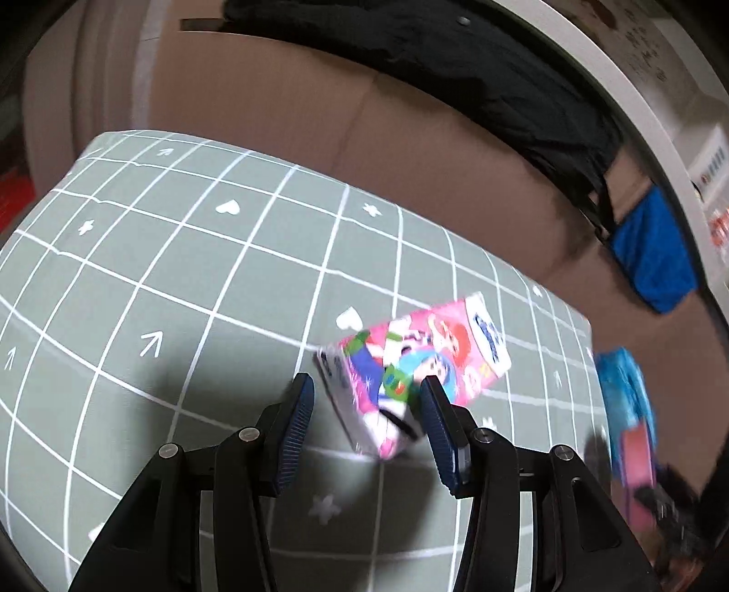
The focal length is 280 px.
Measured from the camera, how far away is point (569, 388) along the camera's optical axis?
200 millimetres

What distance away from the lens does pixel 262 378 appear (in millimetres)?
115

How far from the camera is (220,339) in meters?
0.12

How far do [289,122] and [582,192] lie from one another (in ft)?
1.60

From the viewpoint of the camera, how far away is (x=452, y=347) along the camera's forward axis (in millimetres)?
137

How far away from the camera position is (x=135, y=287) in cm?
10.9

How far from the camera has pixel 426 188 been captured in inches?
16.69

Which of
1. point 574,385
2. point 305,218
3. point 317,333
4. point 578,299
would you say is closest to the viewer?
point 317,333

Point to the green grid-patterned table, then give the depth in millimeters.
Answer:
(135, 272), 113 millimeters

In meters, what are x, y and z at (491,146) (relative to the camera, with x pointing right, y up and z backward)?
(0.187, 0.224, -0.344)

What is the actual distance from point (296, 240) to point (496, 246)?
40.4cm

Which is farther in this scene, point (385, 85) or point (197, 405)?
point (385, 85)

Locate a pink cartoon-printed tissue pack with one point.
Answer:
(409, 360)

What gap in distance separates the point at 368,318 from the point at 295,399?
2.86 inches

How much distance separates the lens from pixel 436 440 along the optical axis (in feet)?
0.29

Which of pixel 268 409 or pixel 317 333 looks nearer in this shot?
pixel 268 409

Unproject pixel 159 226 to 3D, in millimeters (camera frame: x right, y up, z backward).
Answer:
(-123, 43, -133)

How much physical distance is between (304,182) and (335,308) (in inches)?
4.39

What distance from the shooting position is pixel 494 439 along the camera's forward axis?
0.07 m
